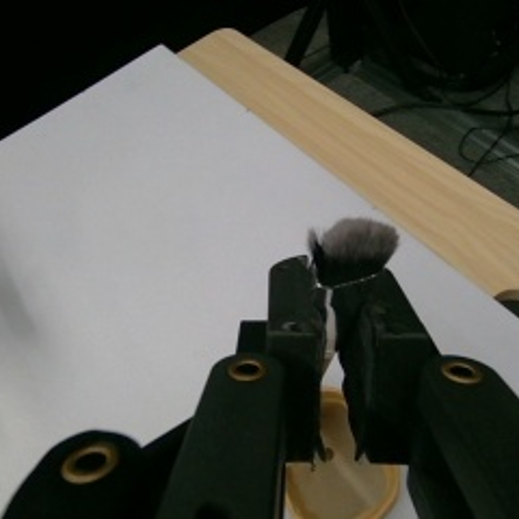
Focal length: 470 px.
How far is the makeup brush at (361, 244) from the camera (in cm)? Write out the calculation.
True size ≈ 1.6 cm
Opposite edges: (316, 259), (396, 233)
Size in pixels = √((396 - 316)² + (259 - 233)²) = 84 px
Distance from the camera = focal length · true size / size in pixels = 470 · 1.6 / 84 = 9.0 cm
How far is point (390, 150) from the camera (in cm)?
48.9
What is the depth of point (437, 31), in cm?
130.1
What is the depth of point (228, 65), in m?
0.61
